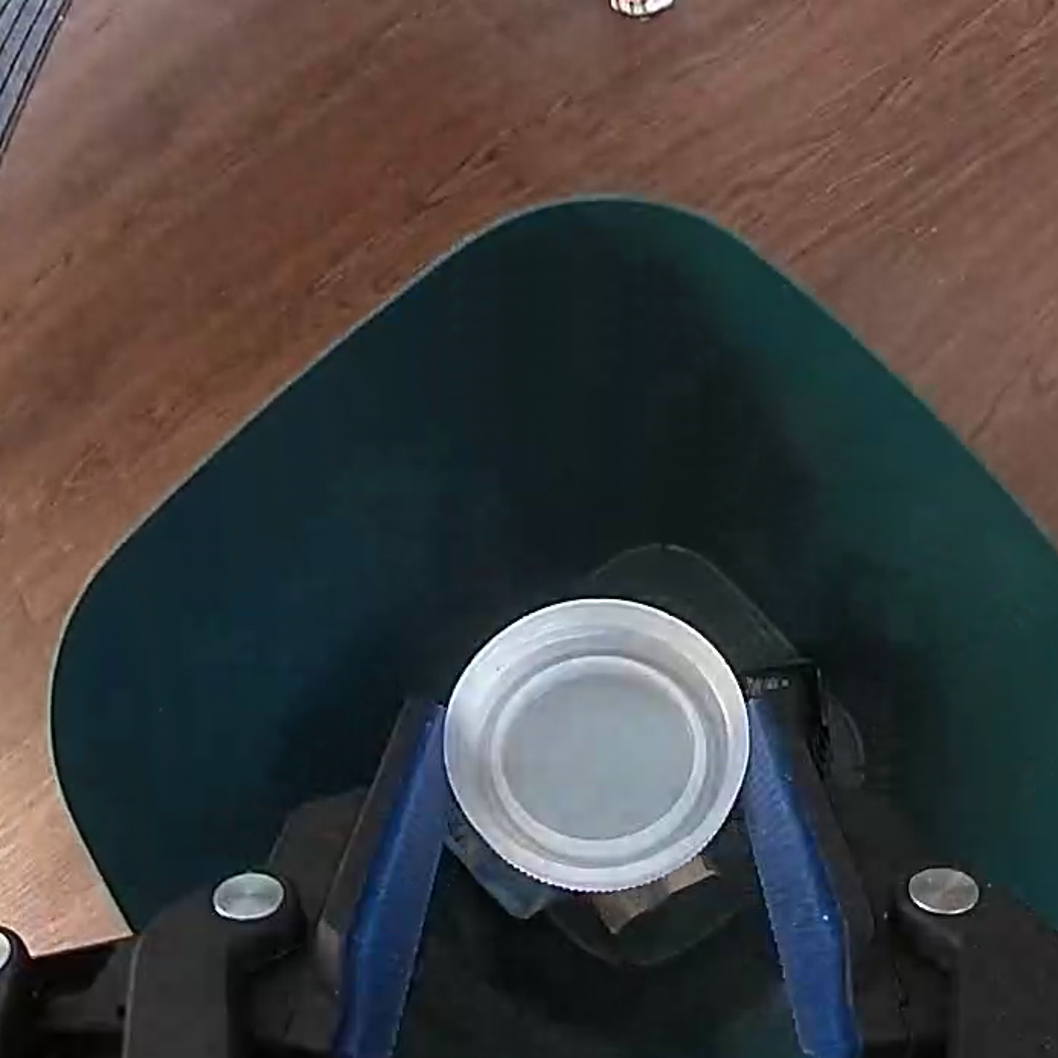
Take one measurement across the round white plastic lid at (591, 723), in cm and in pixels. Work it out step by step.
Physical size ≈ 3.9 cm
Edges: (566, 599), (626, 890)
Apparent size = sqrt((626 - 566)^2 + (890 - 599)^2) = 297 px
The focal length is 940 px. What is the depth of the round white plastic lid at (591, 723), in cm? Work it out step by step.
Depth = focal length * physical size / apparent size = 940 * 3.9 / 297 = 12.3 cm
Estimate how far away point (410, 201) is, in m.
0.575
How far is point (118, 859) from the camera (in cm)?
19.7
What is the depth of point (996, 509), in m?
0.198
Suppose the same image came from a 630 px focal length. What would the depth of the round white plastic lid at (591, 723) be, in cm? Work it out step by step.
Depth = focal length * physical size / apparent size = 630 * 3.9 / 297 = 8.3 cm
